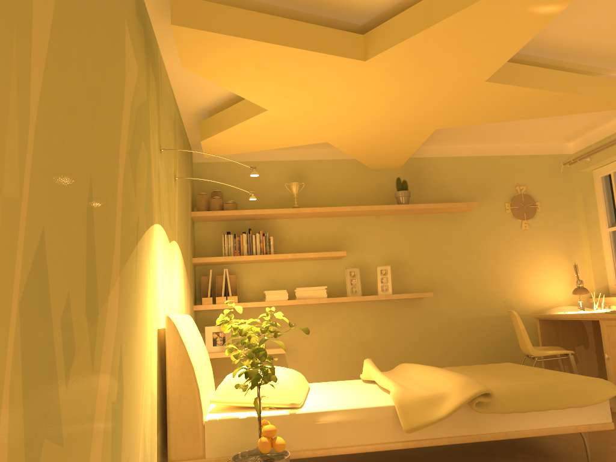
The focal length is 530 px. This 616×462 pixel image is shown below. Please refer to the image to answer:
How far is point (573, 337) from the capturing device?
16.2 ft

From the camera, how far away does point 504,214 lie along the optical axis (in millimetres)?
5240

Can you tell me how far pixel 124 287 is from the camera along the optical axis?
1905 millimetres

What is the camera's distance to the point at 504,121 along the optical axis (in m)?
3.88

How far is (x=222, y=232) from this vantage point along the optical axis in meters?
4.89

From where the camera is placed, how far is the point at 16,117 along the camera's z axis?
103 cm

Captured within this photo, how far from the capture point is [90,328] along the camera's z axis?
147 cm

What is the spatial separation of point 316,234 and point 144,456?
3.05 m

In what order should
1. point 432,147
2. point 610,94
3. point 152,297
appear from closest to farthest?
1. point 152,297
2. point 610,94
3. point 432,147

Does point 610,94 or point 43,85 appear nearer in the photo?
point 43,85

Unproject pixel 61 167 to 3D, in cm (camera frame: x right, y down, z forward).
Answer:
(-59, -15, 128)

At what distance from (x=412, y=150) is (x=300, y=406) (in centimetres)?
252

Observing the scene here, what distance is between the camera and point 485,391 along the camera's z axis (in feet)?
8.51

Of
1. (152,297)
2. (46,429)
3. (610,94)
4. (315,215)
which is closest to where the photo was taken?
(46,429)

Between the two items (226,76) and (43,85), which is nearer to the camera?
(43,85)

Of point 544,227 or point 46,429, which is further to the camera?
point 544,227

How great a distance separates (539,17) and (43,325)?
7.97ft

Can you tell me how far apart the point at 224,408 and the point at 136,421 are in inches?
34.2

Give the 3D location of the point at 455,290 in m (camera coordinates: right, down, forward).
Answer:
(1.40, 0.56, 5.06)

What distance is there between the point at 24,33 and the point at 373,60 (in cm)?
201

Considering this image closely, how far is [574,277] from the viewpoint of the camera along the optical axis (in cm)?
522

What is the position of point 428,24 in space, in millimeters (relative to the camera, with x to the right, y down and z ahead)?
(568, -973, 2511)

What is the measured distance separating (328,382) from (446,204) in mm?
2108
